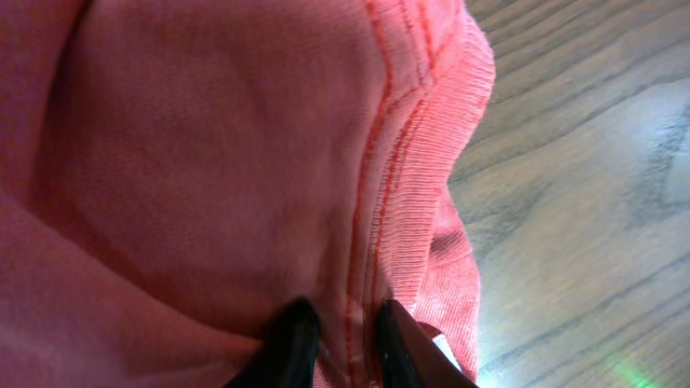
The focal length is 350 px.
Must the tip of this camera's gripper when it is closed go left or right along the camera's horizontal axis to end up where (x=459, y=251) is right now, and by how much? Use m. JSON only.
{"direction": "right", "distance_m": 0.038}

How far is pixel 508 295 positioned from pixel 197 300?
10.6 cm

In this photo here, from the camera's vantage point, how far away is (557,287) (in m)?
0.133

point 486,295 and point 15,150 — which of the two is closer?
point 15,150

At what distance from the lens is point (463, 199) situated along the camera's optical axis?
11.3 cm

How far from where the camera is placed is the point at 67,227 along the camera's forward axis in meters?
0.087

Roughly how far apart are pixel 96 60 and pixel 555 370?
190 millimetres

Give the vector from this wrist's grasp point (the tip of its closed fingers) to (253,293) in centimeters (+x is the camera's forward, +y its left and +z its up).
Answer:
(0.4, 2.6, 0.6)

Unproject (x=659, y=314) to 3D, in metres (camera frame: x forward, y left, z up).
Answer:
(0.153, -0.137, -0.053)

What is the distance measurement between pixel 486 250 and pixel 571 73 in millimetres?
63

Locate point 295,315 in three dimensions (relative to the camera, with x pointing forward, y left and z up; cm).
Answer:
(8.3, 1.2, -2.8)

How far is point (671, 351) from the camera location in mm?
161

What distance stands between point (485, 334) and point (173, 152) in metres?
0.122

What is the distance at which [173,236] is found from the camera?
93 millimetres

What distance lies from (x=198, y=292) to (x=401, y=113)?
0.075 m

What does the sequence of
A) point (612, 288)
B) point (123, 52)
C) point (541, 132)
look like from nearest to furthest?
point (123, 52) → point (541, 132) → point (612, 288)

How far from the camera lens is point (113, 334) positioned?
3.57 inches

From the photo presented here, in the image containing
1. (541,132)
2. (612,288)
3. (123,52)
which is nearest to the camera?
(123,52)

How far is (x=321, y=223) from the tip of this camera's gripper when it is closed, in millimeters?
27

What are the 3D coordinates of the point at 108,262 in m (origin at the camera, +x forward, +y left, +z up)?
(0.092, 0.063, -0.018)

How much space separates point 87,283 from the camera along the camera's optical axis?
0.293 ft

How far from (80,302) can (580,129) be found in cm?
15.8

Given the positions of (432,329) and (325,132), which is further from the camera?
(432,329)

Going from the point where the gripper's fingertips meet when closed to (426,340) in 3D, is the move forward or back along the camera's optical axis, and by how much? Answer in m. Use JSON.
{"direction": "back", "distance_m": 0.026}

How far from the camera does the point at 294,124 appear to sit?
91 millimetres

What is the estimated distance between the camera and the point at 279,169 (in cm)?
9.4

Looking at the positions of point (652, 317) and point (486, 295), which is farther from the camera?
point (652, 317)
